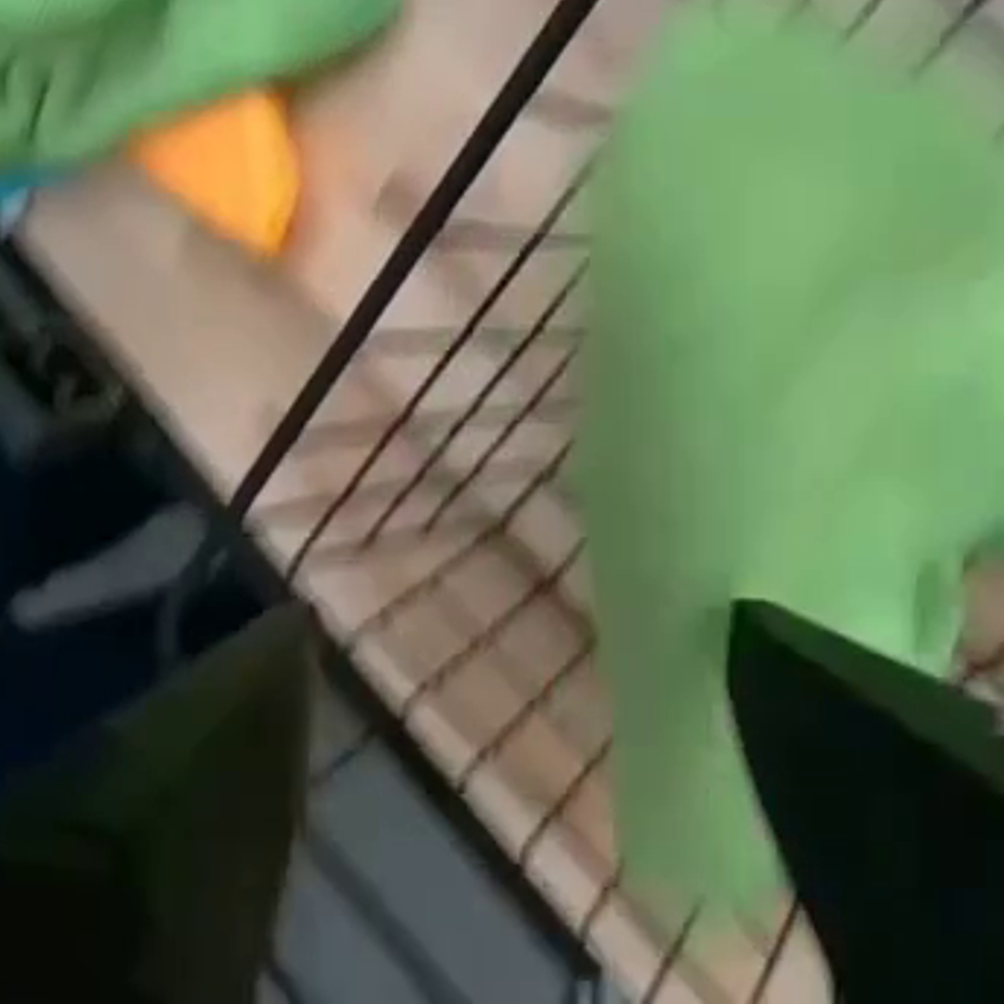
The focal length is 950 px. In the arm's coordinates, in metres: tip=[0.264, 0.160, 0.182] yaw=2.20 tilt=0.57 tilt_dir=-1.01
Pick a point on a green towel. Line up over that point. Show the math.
Green towel: at (7, 56)
Going straight down, the gripper lands at: (856, 367)
Gap right in the image ~ -0.257 m
Gap up in the image ~ 0.086 m
Image right, in the arm's axes = (cos(yaw), sin(yaw)) = (cos(2.20), sin(2.20)) = (-0.589, 0.808)
Image up, in the arm's axes = (-sin(yaw), cos(yaw)) = (-0.808, -0.589)
Move = gap right * image right + gap up * image up = -0.257 * (-0.589, 0.808) + 0.086 * (-0.808, -0.589) = (0.082, -0.258) m
New position = tip + move = (0.264, 0.160) + (0.082, -0.258) = (0.346, -0.098) m
Length of the move = sqrt(0.082**2 + (-0.258)**2) = 0.271 m
Lined up to begin with (within 0.02 m)? 0.271 >= 0.02, so no
